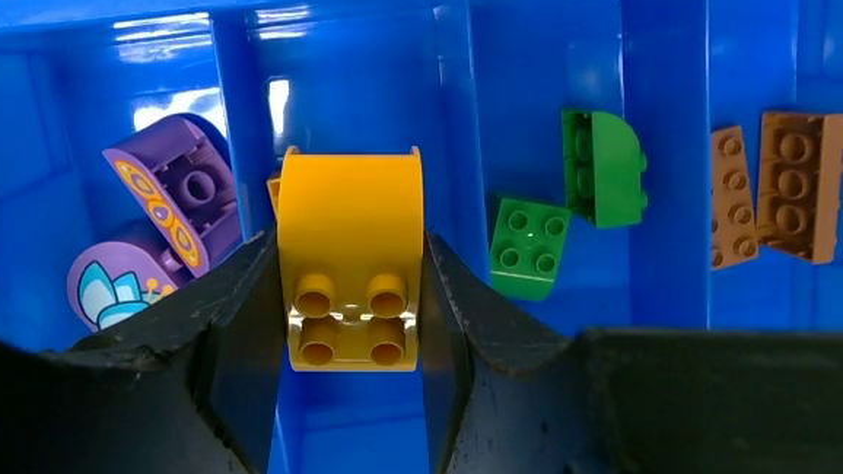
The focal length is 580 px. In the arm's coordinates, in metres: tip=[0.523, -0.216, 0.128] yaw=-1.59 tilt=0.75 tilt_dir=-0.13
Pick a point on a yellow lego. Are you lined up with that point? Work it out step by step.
Yellow lego: at (349, 209)
Where the gripper would land if lowered straight down: (353, 241)
Offset right in the picture: about -0.001 m
Offset up in the picture: about 0.013 m
Picture right, in the arm's axes = (cos(yaw), sin(yaw)) = (cos(-1.59), sin(-1.59)) = (-0.019, -1.000)
Picture up, in the arm's axes = (-sin(yaw), cos(yaw)) = (1.000, -0.019)
Move = offset right * picture right + offset up * picture up = -0.001 * (-0.019, -1.000) + 0.013 * (1.000, -0.019) = (0.013, 0.001) m
Goal = tip + move = (0.523, -0.216) + (0.013, 0.001) = (0.536, -0.215) m
Distance to move = sqrt(0.013^2 + 0.001^2) = 0.013 m
Lined up (within 0.02 m)? 0.013 < 0.02, so yes
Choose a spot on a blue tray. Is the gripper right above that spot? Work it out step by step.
Blue tray: at (452, 51)
Where the gripper would land if lowered straight down: (353, 241)
Offset right in the picture: about 0.041 m
Offset up in the picture: about 0.054 m
Picture right, in the arm's axes = (cos(yaw), sin(yaw)) = (cos(-1.59), sin(-1.59)) = (-0.019, -1.000)
Picture up, in the arm's axes = (-sin(yaw), cos(yaw)) = (1.000, -0.019)
Move = offset right * picture right + offset up * picture up = 0.041 * (-0.019, -1.000) + 0.054 * (1.000, -0.019) = (0.053, -0.042) m
Goal = tip + move = (0.523, -0.216) + (0.053, -0.042) = (0.576, -0.258) m
Distance to move = sqrt(0.053^2 + (-0.042)^2) = 0.068 m
Lined up (within 0.02 m)? 0.068 >= 0.02, so no
